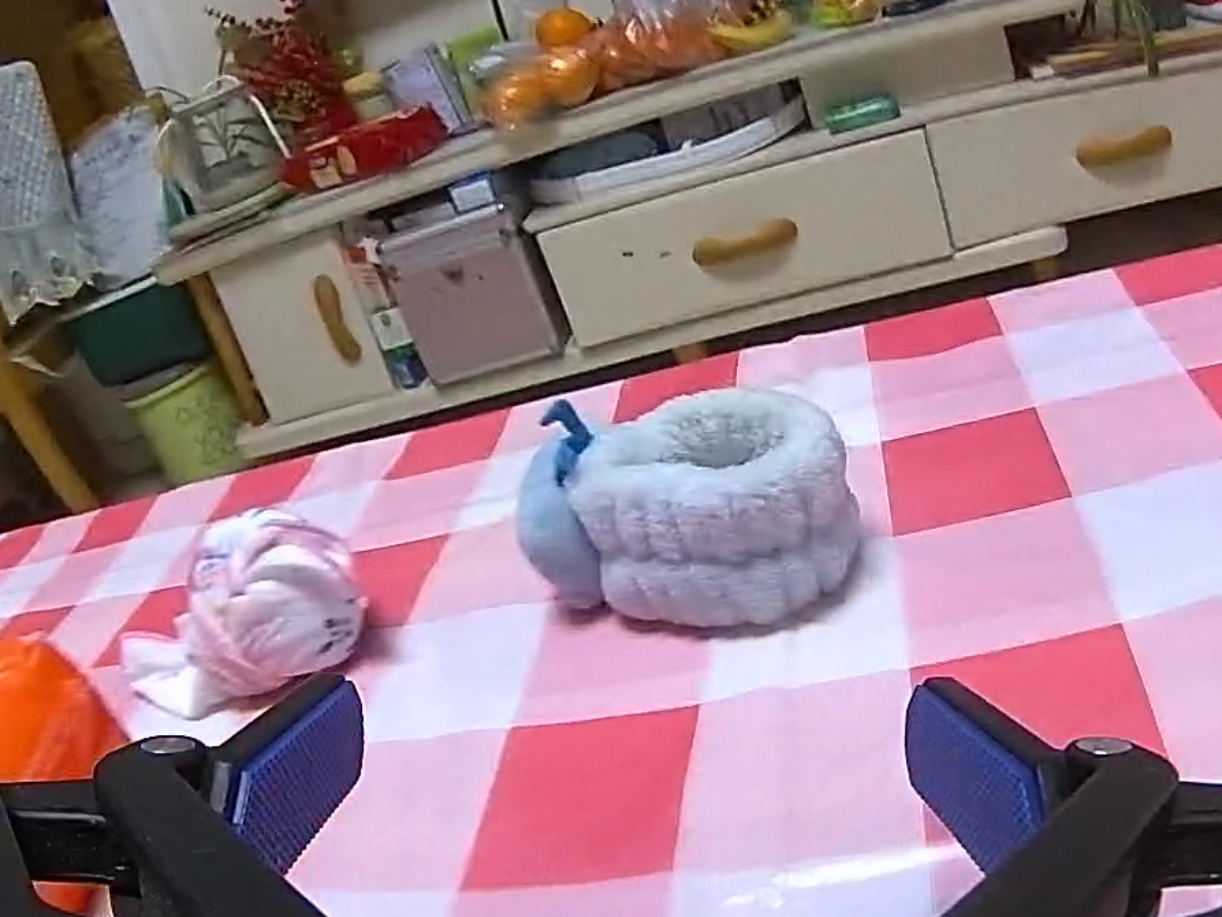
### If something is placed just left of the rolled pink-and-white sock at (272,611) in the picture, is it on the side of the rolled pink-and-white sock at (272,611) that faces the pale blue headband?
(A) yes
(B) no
(B)

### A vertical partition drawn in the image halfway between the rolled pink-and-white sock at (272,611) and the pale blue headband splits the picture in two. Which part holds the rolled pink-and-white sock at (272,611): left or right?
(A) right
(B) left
(B)

